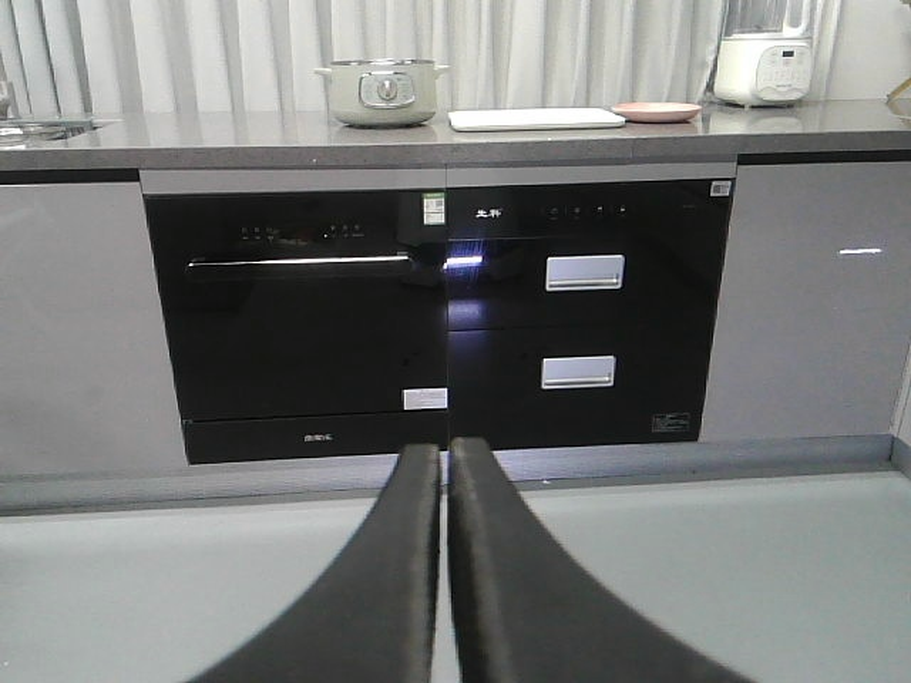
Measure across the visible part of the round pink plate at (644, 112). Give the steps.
Real span: about 17.9 cm
Edges: (614, 112), (698, 112)
Span in the image = 698 - 614 = 84 px
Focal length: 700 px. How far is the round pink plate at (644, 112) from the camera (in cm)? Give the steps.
Distance = focal length * real span / span in the image = 700 * 17.9 / 84 = 149.2 cm
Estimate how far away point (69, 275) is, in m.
1.410
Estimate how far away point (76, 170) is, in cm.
133.6
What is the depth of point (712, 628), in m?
1.323
